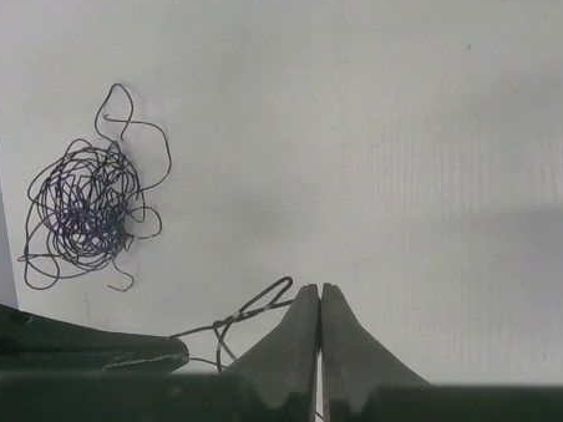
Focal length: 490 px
The depth gap between the surface at (380, 21) and the farther surface at (79, 235) is twenty centimetres.
Relative to the camera, the surface at (421, 164) sits at a depth of twenty-nine centimetres.
The surface at (430, 255) and the surface at (241, 230) sit about seventeen centimetres from each other.
From the viewpoint of this photo, the surface at (314, 136) is thirty-four centimetres away.
Looking through the camera, the surface at (241, 230) is about forty centimetres away.
The surface at (243, 234) sits forty centimetres from the camera.
From the lens, the surface at (430, 255) is about twenty-nine centimetres away.
